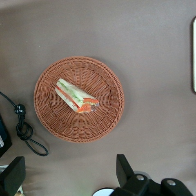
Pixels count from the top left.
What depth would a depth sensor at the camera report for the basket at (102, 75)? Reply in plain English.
It's 20.7 inches away.
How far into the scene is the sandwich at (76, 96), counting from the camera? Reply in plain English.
The sandwich at (76, 96) sits about 17.8 inches away.
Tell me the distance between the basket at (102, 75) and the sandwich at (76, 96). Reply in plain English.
Straight line: 5.0 inches.
